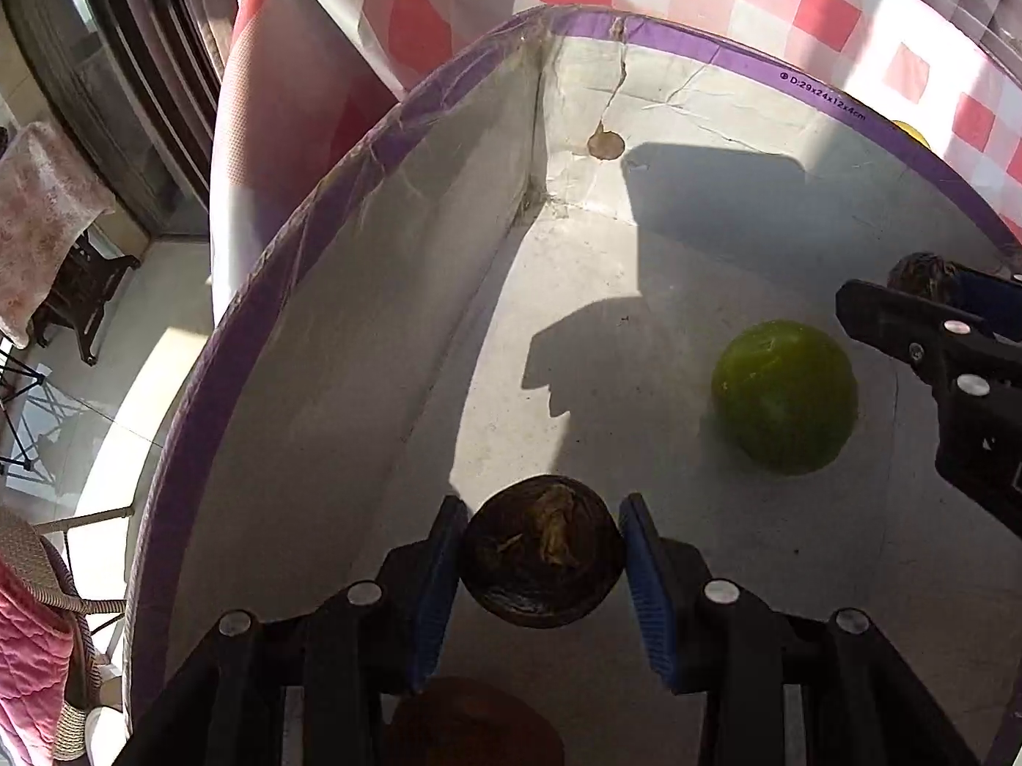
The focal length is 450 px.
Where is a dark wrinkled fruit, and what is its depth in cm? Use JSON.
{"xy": [542, 561], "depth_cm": 9.8}
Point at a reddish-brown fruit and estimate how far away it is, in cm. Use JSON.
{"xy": [473, 765], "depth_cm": 10.1}
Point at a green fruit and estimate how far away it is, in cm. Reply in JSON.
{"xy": [784, 406], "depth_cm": 14.7}
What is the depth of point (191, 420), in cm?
7.4
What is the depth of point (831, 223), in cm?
17.6
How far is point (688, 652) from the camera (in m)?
0.065
